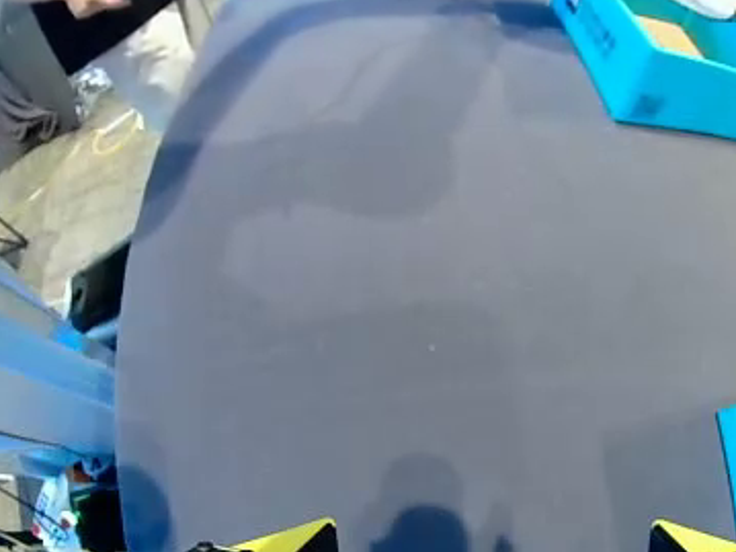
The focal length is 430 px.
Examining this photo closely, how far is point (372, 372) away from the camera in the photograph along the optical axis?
1.280ft

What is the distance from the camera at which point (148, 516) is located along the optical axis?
1.173 ft

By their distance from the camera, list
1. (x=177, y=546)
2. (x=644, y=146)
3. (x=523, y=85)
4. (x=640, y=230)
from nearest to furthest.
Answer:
1. (x=177, y=546)
2. (x=640, y=230)
3. (x=644, y=146)
4. (x=523, y=85)

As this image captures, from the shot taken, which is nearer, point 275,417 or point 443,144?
point 275,417

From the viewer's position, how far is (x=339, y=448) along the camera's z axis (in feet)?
1.19

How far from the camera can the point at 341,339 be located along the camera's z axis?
0.41 meters

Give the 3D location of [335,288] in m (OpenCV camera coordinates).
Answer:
(-0.033, 0.011, 0.433)

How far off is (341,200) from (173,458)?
322mm

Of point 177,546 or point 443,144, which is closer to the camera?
point 177,546

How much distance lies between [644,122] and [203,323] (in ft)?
2.00

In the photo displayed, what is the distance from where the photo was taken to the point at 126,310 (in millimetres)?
463

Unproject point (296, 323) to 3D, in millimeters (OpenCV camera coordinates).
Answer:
(-71, 44, 423)

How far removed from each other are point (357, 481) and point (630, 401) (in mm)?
270

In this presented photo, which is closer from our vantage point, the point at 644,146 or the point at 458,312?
the point at 458,312

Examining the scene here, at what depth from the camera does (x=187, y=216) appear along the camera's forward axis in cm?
50.7

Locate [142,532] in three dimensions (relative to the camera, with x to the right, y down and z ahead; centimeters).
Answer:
(-25.8, 23.5, 35.1)

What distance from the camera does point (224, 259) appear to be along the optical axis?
0.47m

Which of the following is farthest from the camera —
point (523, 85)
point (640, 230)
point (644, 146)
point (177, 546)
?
point (523, 85)

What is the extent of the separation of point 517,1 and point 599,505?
833 millimetres

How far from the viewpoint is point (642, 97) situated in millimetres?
455

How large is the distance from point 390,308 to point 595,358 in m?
0.21

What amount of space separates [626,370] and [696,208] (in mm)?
261

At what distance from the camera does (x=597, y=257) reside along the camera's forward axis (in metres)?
0.41
